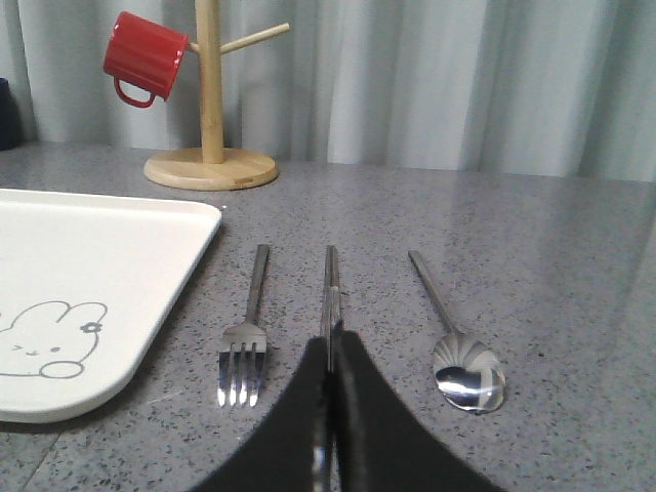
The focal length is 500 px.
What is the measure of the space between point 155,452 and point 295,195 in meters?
0.35

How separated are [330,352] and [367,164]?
1.889 feet

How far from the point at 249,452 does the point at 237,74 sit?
0.61m

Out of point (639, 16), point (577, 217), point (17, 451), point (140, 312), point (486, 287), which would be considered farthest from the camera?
point (639, 16)

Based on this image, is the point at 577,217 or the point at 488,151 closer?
the point at 577,217

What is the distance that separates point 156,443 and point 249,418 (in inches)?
1.61

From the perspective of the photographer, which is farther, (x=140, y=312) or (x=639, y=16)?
(x=639, y=16)

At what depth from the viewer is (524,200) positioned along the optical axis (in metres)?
0.56

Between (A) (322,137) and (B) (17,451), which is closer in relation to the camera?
(B) (17,451)

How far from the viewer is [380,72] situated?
629mm

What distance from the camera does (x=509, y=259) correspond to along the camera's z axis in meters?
0.41

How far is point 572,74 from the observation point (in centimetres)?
61.3

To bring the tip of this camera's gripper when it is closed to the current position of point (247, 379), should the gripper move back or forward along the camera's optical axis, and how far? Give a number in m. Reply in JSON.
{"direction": "forward", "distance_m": 0.134}

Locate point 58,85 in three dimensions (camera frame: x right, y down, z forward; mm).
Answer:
(-343, -192, 657)

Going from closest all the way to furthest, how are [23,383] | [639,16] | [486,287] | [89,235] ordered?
[23,383] < [486,287] < [89,235] < [639,16]

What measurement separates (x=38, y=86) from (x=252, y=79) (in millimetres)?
276

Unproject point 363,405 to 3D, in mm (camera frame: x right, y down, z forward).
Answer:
(6, 28, 82)

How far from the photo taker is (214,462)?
209 mm

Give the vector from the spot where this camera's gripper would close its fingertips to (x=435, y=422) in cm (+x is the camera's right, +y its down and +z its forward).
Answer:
(4.9, 5.6, 12.1)

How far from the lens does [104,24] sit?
627 mm

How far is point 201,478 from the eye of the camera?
0.20 m

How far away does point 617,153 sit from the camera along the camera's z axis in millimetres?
655

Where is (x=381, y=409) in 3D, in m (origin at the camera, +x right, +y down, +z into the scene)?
(0.009, 0.028, 0.081)

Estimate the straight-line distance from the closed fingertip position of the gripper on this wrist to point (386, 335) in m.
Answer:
0.19

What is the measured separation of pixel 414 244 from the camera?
430mm

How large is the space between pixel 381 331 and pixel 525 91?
1.497ft

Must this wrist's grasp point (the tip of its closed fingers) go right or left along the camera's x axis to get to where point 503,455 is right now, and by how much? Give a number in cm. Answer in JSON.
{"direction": "right", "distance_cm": 7.5}
